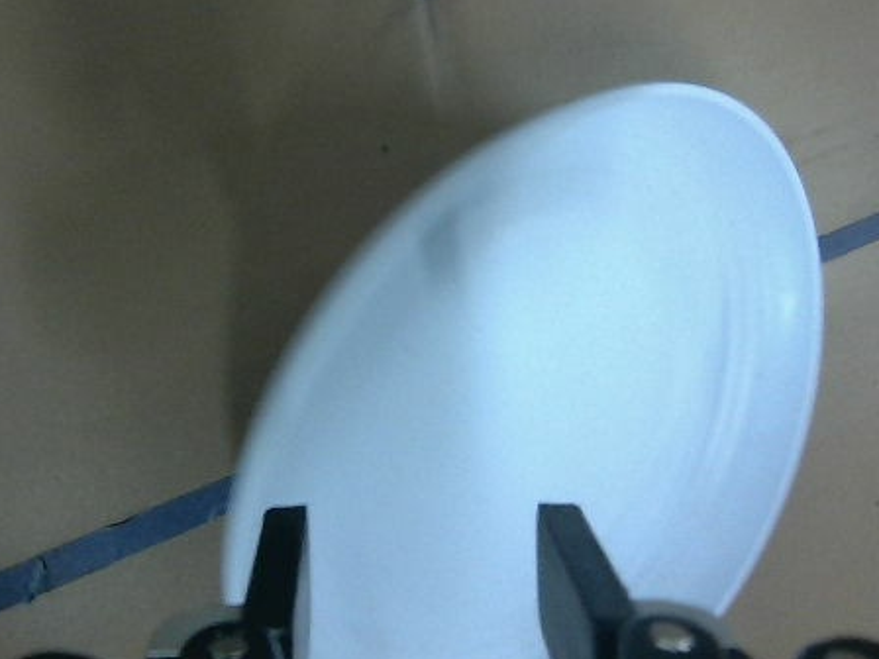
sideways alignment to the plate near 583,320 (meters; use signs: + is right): +0.056
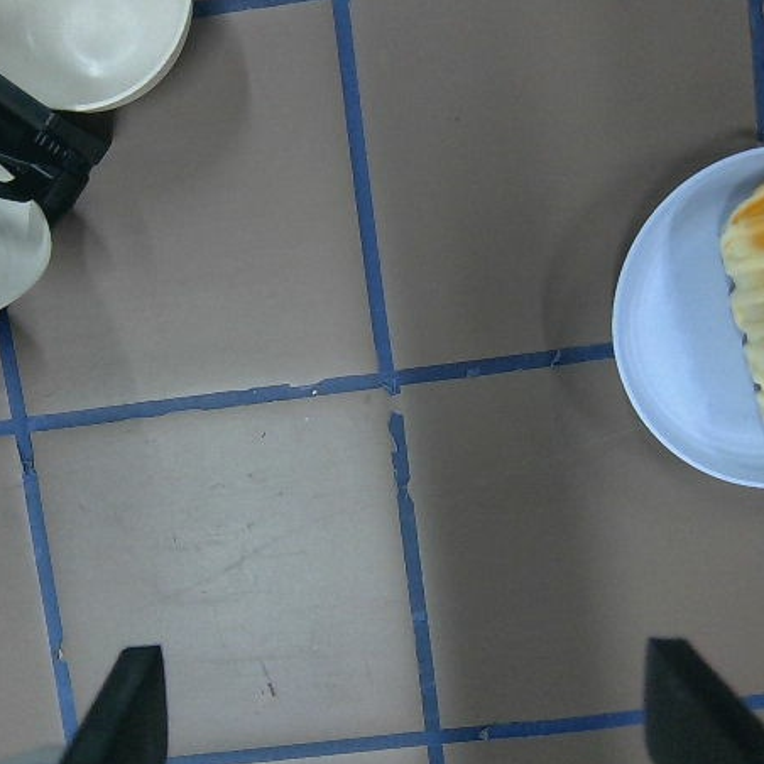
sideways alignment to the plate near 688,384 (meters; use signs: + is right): +0.200
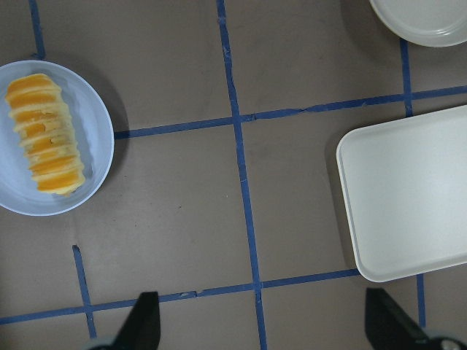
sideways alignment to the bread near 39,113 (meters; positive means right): -0.249
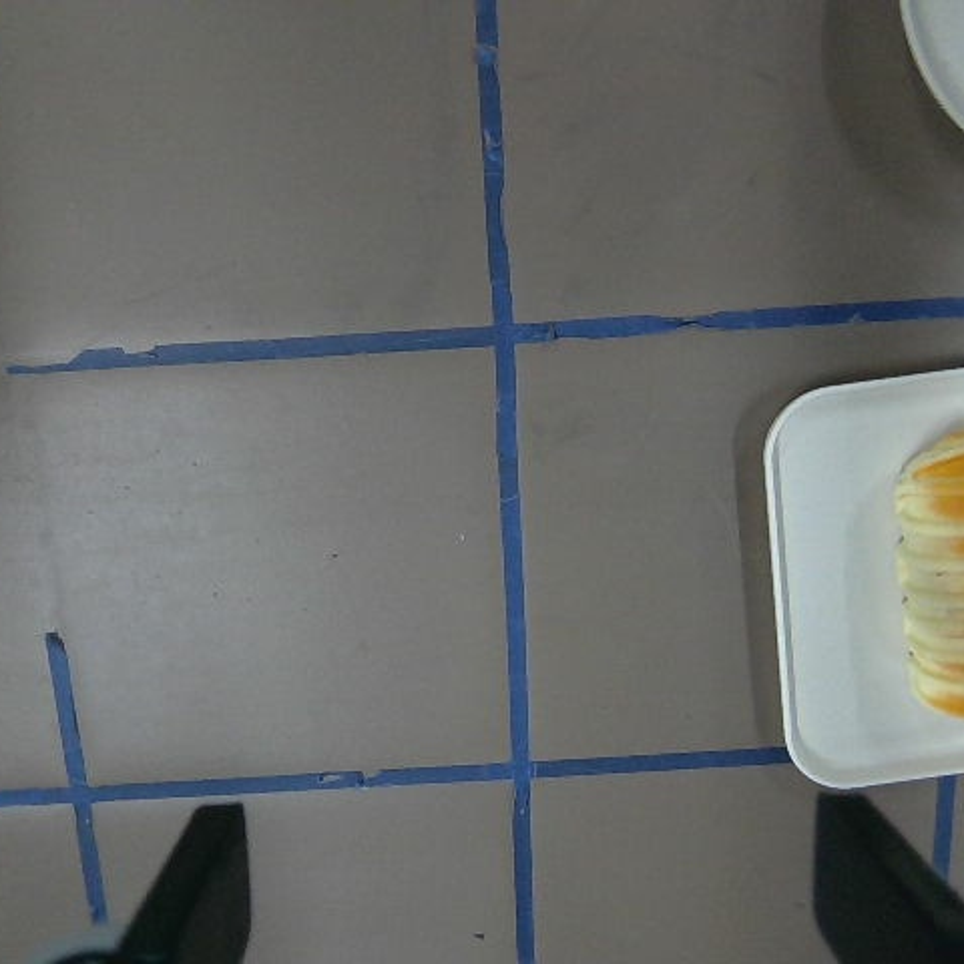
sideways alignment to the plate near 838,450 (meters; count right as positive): +0.181
